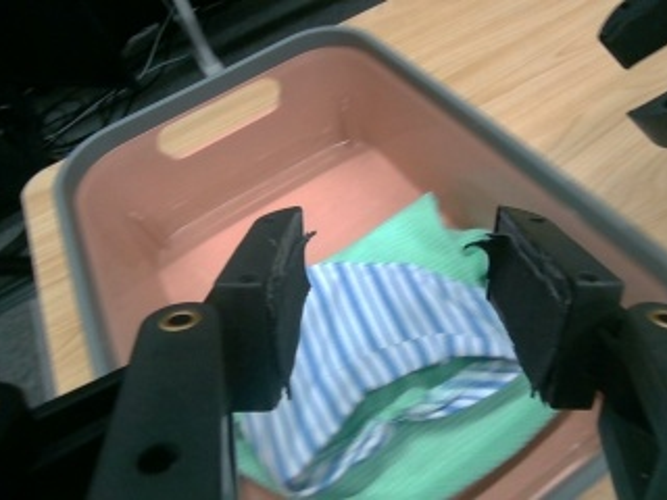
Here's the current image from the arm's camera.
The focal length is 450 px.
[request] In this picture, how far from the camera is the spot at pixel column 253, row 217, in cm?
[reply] 32.0 cm
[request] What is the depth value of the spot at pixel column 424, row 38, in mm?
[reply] 410 mm
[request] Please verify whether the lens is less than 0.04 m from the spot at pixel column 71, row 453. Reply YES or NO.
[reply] NO
